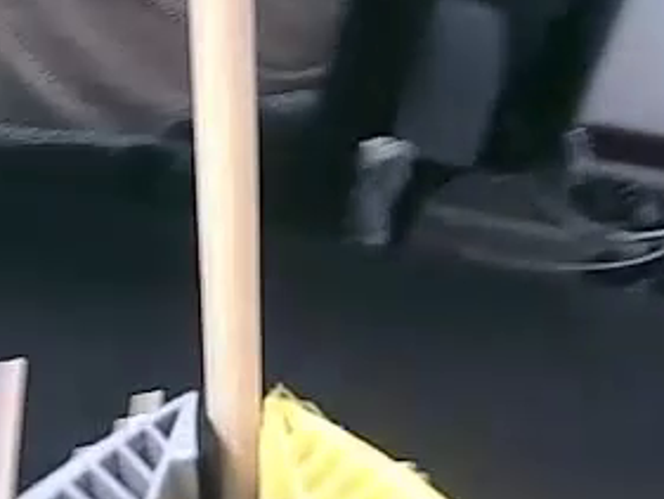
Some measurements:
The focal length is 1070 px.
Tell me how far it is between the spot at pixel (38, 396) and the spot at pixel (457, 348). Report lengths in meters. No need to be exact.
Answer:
0.19
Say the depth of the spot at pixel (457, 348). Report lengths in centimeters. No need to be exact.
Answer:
51
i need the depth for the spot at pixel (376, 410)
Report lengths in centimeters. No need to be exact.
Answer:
47
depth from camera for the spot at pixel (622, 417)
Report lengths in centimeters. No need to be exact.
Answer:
50
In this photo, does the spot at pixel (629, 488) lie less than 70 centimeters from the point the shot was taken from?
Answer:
Yes.
